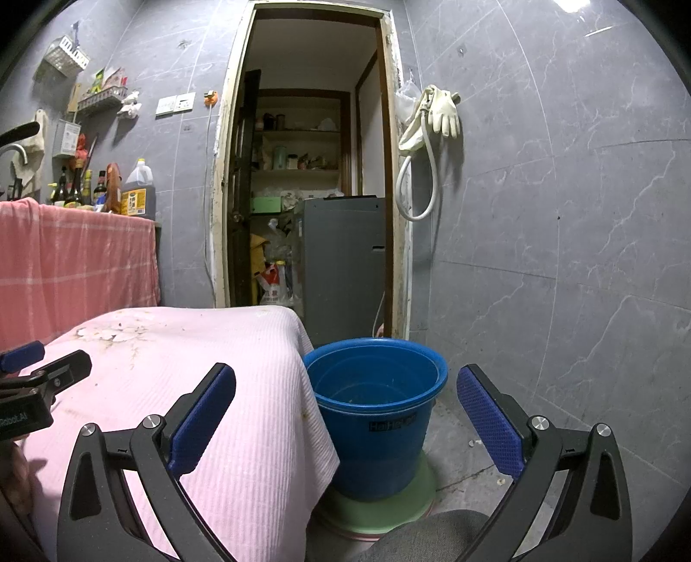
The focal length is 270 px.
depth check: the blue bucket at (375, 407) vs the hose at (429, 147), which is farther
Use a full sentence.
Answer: Out of the blue bucket at (375, 407) and the hose at (429, 147), the one further from the camera is the hose.
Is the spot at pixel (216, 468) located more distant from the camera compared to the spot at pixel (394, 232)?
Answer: Nope
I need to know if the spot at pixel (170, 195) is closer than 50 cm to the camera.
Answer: Nope
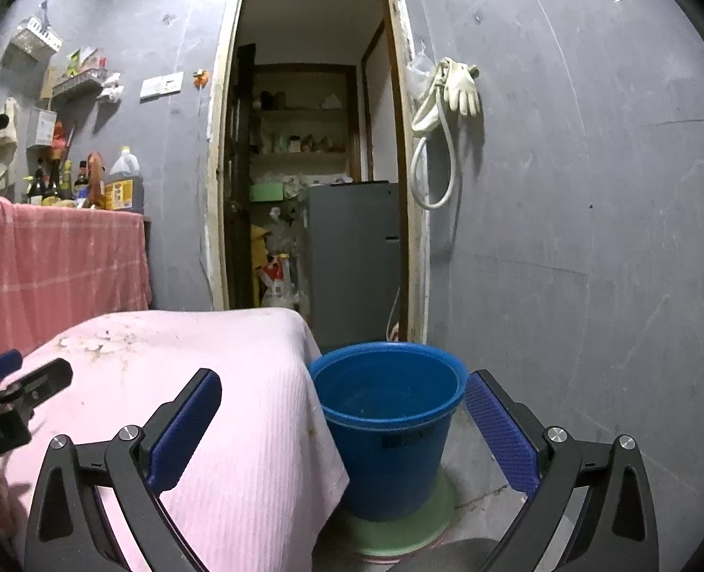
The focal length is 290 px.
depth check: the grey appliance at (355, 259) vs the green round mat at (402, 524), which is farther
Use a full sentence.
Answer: Out of the grey appliance at (355, 259) and the green round mat at (402, 524), the one further from the camera is the grey appliance.
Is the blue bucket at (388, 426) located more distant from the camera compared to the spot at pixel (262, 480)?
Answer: Yep
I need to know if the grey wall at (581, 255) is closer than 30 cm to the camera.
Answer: Nope
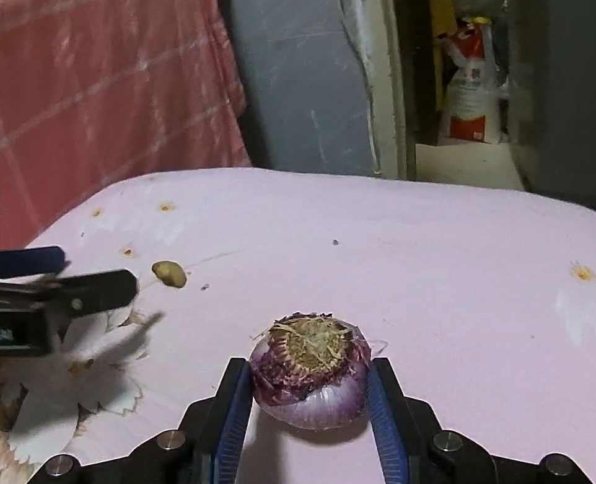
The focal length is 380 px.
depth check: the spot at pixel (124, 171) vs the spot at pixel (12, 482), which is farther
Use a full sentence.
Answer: Out of the spot at pixel (124, 171) and the spot at pixel (12, 482), the one further from the camera is the spot at pixel (124, 171).
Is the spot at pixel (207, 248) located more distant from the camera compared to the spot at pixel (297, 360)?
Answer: Yep
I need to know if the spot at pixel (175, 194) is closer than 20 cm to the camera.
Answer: Nope
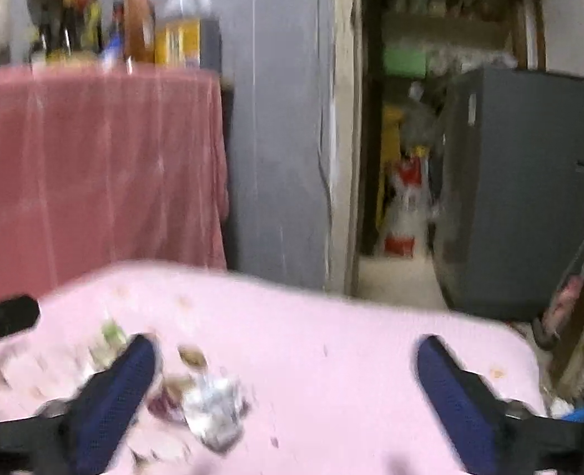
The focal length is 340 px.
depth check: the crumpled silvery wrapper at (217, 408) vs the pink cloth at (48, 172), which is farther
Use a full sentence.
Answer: Out of the crumpled silvery wrapper at (217, 408) and the pink cloth at (48, 172), the one further from the camera is the pink cloth.
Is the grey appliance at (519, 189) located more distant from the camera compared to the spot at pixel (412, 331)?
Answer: Yep
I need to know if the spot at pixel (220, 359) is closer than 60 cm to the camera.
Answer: Yep
